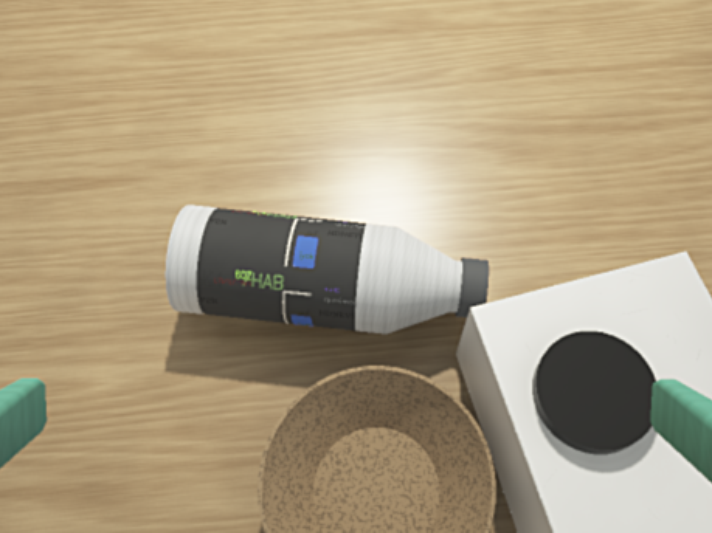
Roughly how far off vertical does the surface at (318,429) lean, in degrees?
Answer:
38°
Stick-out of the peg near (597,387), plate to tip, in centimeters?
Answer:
0.8cm
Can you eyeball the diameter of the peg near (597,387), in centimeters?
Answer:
5.0cm
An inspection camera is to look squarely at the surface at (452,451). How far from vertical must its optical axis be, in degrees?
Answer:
52°
